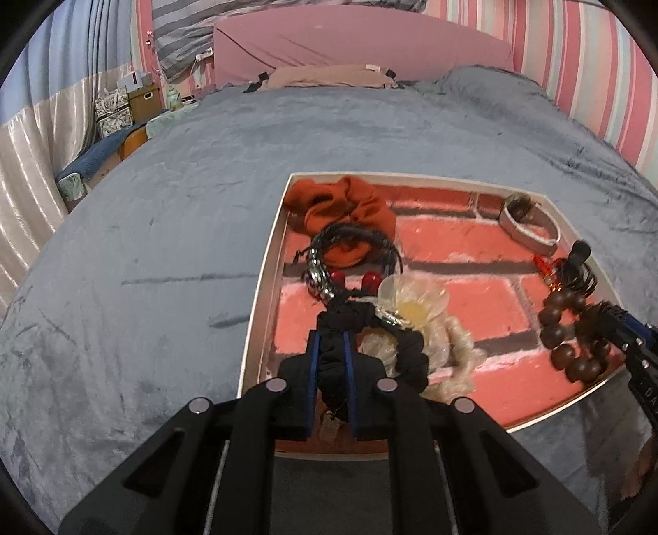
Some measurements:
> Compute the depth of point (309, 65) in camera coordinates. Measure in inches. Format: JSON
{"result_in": 43.6}
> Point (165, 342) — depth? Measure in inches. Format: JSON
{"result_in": 5.9}
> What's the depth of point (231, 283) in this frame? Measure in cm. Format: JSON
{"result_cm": 18.8}
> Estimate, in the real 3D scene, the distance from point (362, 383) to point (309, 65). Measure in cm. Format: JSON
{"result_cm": 159.8}
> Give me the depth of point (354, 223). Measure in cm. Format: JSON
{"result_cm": 18.3}
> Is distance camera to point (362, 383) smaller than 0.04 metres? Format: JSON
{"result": false}
